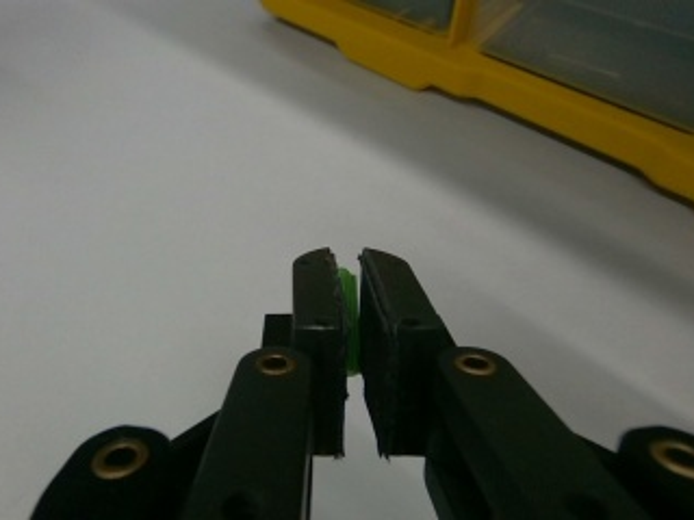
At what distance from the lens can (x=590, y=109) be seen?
0.658 ft

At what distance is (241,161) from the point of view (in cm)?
22.0

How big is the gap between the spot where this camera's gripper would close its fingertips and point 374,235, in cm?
8.5

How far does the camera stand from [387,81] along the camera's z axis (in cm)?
25.3

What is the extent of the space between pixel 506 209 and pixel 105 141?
7.69 inches

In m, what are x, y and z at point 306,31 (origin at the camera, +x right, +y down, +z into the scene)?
(-0.025, -0.139, 0.283)

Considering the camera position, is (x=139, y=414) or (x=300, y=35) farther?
(x=300, y=35)

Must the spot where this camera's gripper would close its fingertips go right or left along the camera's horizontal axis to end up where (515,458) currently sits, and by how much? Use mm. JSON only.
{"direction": "right", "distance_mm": 20}

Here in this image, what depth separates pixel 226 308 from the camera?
0.175 m

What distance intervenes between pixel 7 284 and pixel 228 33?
0.195 metres

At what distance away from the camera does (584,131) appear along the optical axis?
0.206 meters

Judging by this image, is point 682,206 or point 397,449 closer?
point 397,449

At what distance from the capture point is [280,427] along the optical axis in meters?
0.058

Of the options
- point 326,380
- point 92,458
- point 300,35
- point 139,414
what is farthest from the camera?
point 300,35

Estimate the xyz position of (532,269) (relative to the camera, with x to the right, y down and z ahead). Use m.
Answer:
(0.069, 0.004, 0.184)

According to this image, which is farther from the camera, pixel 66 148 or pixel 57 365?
pixel 66 148

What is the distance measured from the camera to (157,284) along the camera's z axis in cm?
18.1

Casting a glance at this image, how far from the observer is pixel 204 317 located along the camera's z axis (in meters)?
0.173

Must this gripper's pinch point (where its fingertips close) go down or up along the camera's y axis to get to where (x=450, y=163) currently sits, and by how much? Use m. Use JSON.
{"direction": "up", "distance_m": 0.052}

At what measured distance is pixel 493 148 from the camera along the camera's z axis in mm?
222

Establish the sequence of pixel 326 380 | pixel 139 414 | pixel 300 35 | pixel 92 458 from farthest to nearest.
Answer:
pixel 300 35, pixel 139 414, pixel 326 380, pixel 92 458

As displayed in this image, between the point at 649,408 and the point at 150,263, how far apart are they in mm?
183

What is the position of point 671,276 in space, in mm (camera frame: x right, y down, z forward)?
(117, 6, 181)

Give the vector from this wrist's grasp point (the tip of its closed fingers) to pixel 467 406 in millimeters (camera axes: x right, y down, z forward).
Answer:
(17, 11, -49)

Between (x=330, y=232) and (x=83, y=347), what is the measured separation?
10.5 cm

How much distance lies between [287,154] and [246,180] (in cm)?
2.4

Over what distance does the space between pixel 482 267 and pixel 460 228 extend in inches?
0.78
